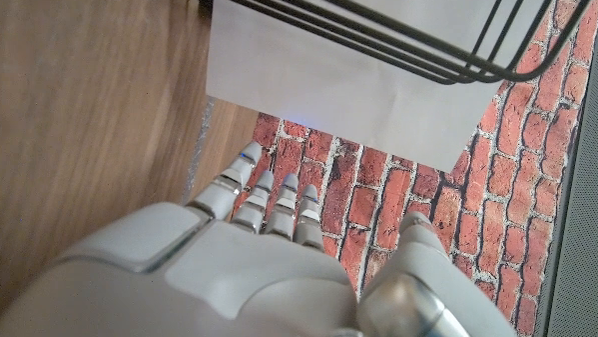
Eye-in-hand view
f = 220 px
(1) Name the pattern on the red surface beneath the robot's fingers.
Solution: Brick wall pattern
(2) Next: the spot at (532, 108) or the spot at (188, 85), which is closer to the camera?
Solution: spot at (188, 85)
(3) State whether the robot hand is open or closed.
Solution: Open
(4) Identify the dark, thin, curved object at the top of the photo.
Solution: It is part of a black wire rack or basket.
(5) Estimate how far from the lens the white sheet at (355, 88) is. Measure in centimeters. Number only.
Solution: 17.2
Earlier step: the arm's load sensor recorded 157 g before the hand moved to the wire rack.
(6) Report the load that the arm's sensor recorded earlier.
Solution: The sensor recorded a load of 157 g.
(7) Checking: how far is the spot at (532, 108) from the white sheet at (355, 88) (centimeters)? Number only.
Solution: 68.7
